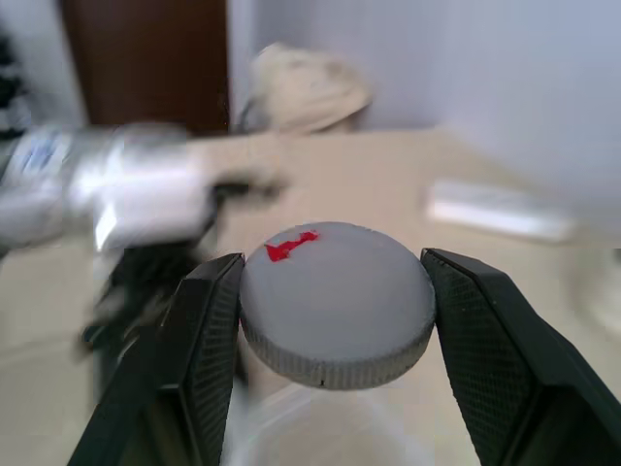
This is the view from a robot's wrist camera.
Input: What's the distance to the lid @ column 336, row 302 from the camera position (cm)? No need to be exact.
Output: 9cm
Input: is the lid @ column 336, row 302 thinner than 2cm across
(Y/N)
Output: N
